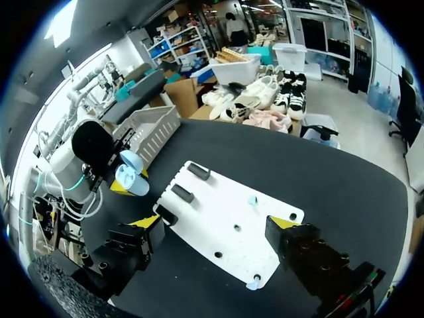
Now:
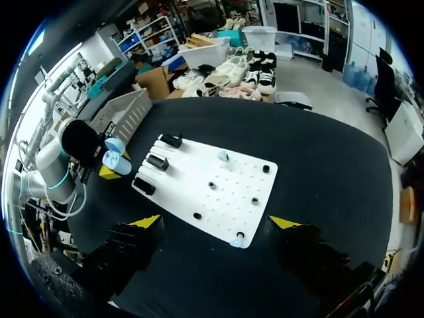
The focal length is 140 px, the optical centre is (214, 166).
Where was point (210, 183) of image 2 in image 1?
[235, 225]
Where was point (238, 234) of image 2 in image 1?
[255, 276]
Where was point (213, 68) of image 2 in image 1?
[243, 87]
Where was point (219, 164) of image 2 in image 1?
[247, 207]
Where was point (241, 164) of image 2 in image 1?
[269, 209]
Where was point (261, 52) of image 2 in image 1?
[291, 72]
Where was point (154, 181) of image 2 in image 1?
[177, 212]
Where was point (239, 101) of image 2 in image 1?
[270, 134]
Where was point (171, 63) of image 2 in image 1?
[201, 75]
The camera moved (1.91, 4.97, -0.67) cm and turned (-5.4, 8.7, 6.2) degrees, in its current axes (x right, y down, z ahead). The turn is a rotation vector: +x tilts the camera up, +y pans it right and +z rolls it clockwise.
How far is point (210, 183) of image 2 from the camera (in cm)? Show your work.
Same point in image 1: (235, 225)
Lens distortion: too large to triangulate
Depth ≈ 24.9 cm
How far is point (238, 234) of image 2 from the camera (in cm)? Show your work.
Same point in image 1: (255, 276)
Lens distortion: too large to triangulate
Depth ≈ 20.0 cm
